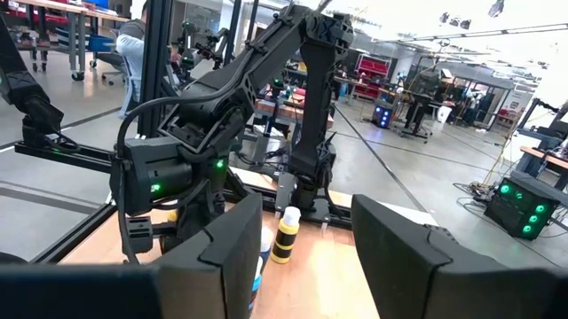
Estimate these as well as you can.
Input: Along the viewing direction, how far away is the spot at pixel (x=396, y=279) in centimeters? Return JSON.
Output: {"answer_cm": 7}
Input: whats closer to the camera the spot at pixel (x=64, y=255) or the spot at pixel (x=531, y=190)
Return JSON.
Output: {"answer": "spot at pixel (x=64, y=255)"}
Input: I want to know how far the spot at pixel (x=450, y=26) is from the camera. Measure in centimeters. Return JSON.
Output: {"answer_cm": 495}
Input: Guess how far the spot at pixel (x=508, y=244) is from the lens. Measure in centimeters. Return JSON.
Output: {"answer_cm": 267}
